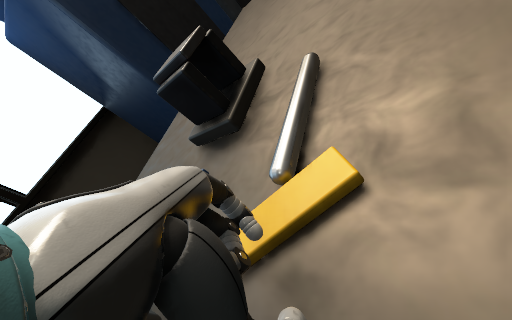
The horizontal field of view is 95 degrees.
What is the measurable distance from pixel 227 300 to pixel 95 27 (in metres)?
1.444

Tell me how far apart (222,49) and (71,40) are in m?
1.218

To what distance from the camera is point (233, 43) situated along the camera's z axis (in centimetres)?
87.5

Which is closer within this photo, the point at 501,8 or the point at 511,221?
the point at 511,221

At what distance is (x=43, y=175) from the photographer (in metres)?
1.367

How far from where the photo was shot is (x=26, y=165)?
4.405 feet

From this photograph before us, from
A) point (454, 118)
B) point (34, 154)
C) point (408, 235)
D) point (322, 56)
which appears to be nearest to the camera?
point (408, 235)

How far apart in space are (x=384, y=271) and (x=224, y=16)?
2.018 metres

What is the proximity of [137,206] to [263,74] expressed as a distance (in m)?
0.462

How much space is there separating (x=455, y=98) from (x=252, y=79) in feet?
1.100

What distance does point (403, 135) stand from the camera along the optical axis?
0.196 metres

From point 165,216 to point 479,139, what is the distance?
0.199 meters

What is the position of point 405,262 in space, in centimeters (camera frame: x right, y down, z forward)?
(9.3, 6.4, 14.6)

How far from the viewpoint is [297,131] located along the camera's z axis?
0.267 metres

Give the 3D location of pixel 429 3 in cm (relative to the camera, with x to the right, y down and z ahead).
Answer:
(19.8, -17.8, 26.8)

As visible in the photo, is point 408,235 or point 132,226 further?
point 408,235

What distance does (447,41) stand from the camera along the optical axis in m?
0.220

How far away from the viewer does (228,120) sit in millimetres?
398

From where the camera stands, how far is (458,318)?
11.8 cm

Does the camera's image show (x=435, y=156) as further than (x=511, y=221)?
Yes

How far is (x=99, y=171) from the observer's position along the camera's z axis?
64.05 inches

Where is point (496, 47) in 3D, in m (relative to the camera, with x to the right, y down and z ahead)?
(0.190, -0.089, 0.185)

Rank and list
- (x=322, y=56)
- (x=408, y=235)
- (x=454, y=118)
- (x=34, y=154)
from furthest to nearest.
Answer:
(x=34, y=154) > (x=322, y=56) > (x=454, y=118) > (x=408, y=235)
